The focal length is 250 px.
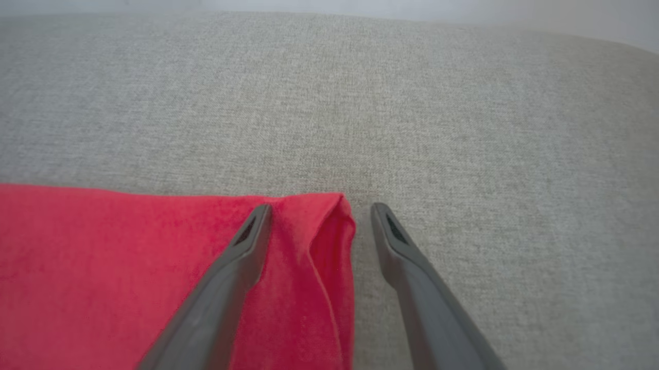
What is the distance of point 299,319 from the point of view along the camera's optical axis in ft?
0.28

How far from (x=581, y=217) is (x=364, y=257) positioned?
3.89 inches

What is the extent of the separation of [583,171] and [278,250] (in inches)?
5.81

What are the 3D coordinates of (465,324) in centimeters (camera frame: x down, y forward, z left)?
(3.0, 6.1, -3.3)

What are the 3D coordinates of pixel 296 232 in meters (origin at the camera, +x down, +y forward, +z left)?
(0.011, 0.095, 0.012)

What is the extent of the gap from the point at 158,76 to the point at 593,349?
9.07 inches

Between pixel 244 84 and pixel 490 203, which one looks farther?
pixel 244 84

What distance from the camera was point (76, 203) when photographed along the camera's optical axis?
0.328 feet

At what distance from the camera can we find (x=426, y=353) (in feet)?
0.20

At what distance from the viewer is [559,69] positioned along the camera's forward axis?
0.15 m

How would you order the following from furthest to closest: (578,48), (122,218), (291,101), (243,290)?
(578,48) → (291,101) → (122,218) → (243,290)

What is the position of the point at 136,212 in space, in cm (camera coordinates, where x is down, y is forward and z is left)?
(0.4, 9.9, 7.7)

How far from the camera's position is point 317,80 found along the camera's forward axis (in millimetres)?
135

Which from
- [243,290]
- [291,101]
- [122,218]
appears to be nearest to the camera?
[243,290]

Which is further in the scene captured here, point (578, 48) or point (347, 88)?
point (578, 48)

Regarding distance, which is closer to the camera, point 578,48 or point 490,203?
point 490,203

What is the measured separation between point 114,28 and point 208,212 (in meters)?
0.17

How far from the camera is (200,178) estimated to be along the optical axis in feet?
0.35

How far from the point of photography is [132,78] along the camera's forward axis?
134mm

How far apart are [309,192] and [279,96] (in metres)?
0.06

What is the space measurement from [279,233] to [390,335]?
5.4cm

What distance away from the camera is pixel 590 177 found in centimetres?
11.5

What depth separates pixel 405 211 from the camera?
4.04 inches
